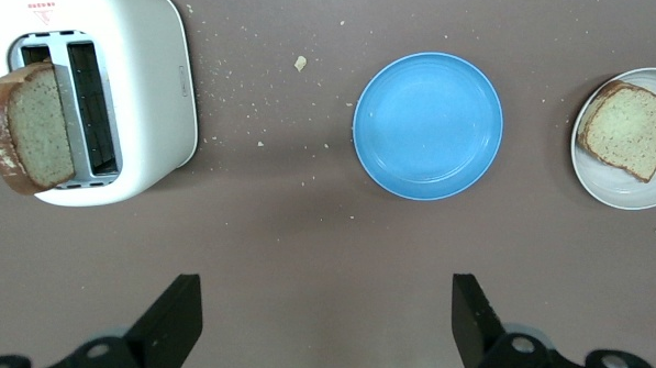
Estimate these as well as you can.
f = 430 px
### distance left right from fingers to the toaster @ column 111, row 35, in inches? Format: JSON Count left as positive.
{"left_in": 8.5}

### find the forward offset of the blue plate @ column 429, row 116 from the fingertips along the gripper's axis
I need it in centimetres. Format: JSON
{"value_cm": 41.9}

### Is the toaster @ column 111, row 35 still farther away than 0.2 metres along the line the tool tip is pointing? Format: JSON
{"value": true}

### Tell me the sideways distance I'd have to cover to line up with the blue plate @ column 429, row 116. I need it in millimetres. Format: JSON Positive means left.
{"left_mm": -110}

